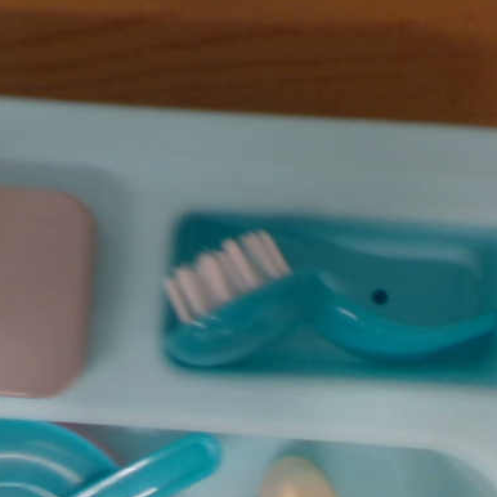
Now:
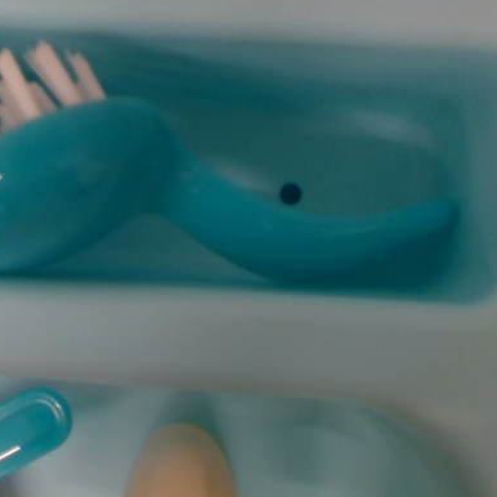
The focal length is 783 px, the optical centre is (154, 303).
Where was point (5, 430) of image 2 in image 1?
[175, 462]
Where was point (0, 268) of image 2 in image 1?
[211, 365]
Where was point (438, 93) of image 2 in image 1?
[488, 242]
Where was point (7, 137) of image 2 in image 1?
[237, 300]
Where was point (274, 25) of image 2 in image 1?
[389, 212]
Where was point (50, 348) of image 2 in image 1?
[241, 416]
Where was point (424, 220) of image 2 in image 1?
[479, 326]
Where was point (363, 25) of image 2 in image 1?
[446, 213]
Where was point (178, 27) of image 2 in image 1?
[326, 212]
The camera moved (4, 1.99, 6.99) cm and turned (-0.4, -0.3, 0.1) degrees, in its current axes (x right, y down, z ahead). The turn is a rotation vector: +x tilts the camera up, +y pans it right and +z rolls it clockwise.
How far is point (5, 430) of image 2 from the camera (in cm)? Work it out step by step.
Match in image 1: (175, 462)
Lens distortion: small
Without the rotation = (175, 462) rotated by (0.4, 0.3, -0.1) degrees = (179, 456)
Shift in x = 179 − 5 = 174 px
Pixels from centre = 179 − 154 = 25 px
Depth = (focal length × move right − pixels from centre × move ahead) ÷ shift = (783 × 4 − 25 × 6.99) ÷ 174 = (3132 − 174.75) ÷ 174 = 2957.25 ÷ 174 = 17.0 cm
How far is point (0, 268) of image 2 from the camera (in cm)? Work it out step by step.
Match in image 1: (211, 365)
Lens distortion: small
Without the rotation = (211, 365) rotated by (0.4, 0.3, -0.1) degrees = (215, 359)
Shift in x = 215 − 0 = 215 px
Pixels from centre = 215 − 154 = 61 px
Depth = (focal length × move right − pixels from centre × move ahead) ÷ shift = (783 × 4 − 61 × 6.99) ÷ 215 = (3132 − 426.39) ÷ 215 = 2705.61 ÷ 215 = 12.6 cm
